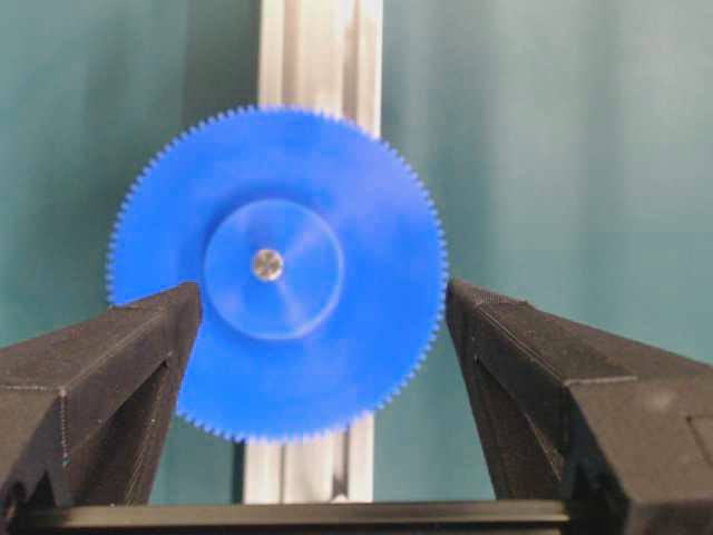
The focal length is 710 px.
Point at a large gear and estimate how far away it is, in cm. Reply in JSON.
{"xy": [303, 225], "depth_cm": 30.5}
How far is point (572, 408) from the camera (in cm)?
9.3
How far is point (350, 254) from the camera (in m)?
0.308
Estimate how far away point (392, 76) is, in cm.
37.4
